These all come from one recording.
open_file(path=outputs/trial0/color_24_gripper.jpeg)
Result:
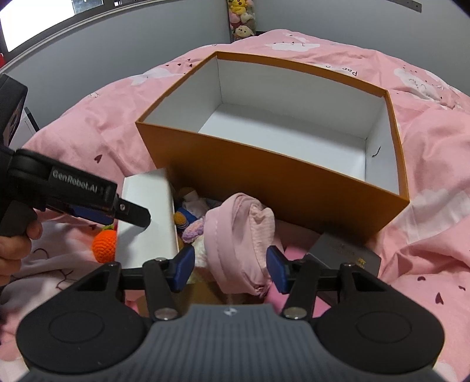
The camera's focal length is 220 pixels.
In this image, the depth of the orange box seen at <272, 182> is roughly 21.7 centimeters.
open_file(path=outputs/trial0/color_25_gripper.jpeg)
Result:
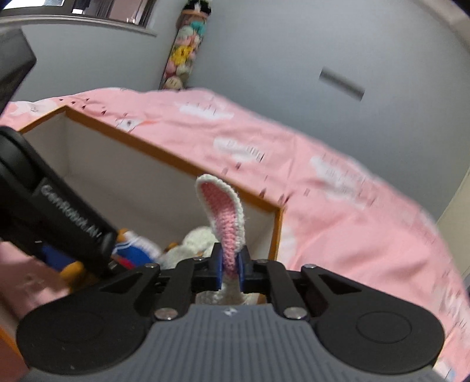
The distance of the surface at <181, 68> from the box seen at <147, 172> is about 204.9 centimeters.
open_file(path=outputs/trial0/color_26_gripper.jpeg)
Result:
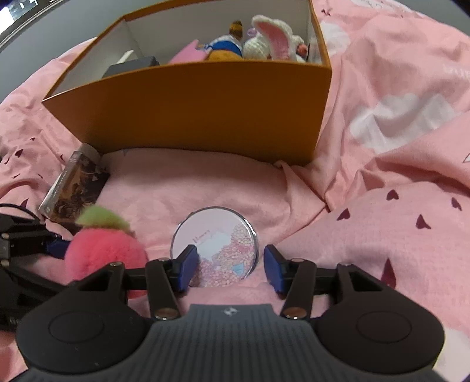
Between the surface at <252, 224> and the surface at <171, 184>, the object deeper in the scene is the surface at <171, 184>.
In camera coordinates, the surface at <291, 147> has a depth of 18.2 centimeters.
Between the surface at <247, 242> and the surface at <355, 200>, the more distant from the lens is the surface at <247, 242>.
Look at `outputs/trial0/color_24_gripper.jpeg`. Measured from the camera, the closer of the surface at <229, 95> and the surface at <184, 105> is the surface at <184, 105>.
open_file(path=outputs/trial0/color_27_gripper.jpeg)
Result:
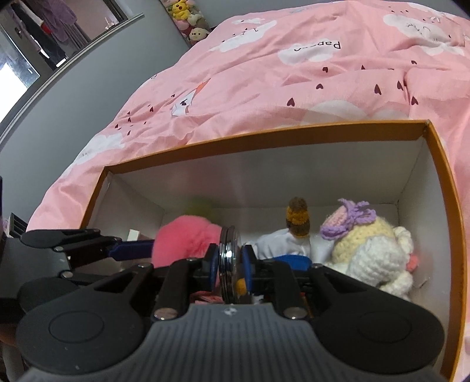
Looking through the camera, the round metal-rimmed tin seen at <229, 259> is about 12.5 centimeters away.
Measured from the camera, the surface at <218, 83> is 42.2 centimeters away.
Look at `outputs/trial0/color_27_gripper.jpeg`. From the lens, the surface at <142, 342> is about 4.2 centimeters away.
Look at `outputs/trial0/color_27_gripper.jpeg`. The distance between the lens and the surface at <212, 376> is 3.4 centimeters.
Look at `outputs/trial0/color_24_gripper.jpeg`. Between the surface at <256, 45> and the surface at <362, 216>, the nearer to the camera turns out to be the surface at <362, 216>.
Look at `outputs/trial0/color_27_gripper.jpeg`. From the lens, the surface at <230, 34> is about 66.5 centimeters away.
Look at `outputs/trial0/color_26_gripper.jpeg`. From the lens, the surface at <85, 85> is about 14.4 centimeters away.
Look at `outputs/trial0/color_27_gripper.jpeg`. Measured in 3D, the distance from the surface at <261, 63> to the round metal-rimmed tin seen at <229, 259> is 44.6 centimeters.
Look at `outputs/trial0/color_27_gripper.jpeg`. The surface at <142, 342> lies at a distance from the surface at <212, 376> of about 2.0 centimeters.
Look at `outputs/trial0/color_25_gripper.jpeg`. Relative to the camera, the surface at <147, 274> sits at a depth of 8.0 centimeters.
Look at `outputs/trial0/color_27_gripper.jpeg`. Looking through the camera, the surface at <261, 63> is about 41.5 centimeters away.
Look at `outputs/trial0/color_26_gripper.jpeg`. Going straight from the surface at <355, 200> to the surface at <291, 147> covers 7.5 centimeters.
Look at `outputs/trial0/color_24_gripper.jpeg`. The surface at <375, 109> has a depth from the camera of 27.9 centimeters.
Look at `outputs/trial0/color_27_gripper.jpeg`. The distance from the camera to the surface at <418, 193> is 11.9 centimeters.
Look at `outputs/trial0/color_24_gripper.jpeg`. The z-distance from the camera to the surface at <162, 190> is 23.9 centimeters.
